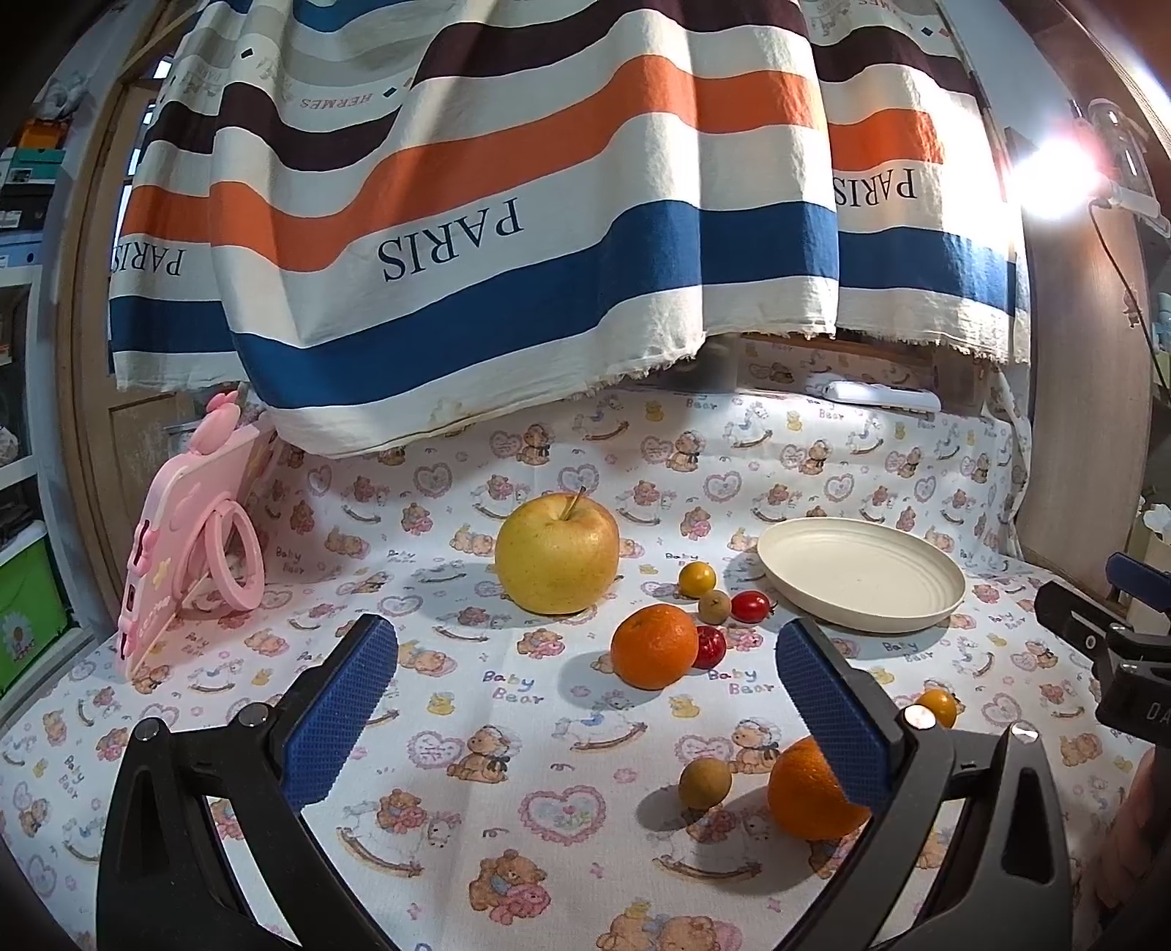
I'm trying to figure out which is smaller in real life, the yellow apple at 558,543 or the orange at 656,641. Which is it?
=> The orange
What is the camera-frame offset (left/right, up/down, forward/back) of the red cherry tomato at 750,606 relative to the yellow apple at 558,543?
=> Right: 13.2 centimeters, down: 4.7 centimeters and forward: 0.3 centimeters
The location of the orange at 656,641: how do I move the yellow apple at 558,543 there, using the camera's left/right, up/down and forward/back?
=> Right: 5.4 centimeters, down: 4.5 centimeters and back: 6.5 centimeters
